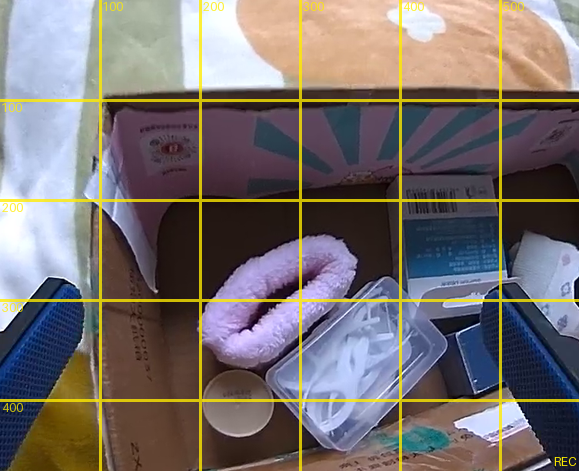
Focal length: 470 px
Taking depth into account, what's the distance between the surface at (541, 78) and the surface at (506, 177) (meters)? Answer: 0.101
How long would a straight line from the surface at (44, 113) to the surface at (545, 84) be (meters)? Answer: 0.380
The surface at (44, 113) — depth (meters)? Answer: 0.288
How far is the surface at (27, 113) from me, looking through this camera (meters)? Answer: 0.287
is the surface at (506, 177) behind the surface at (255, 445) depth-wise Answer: Yep.
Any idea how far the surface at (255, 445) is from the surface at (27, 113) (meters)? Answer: 0.262
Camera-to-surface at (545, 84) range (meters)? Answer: 0.324
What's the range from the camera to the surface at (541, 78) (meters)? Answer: 0.325
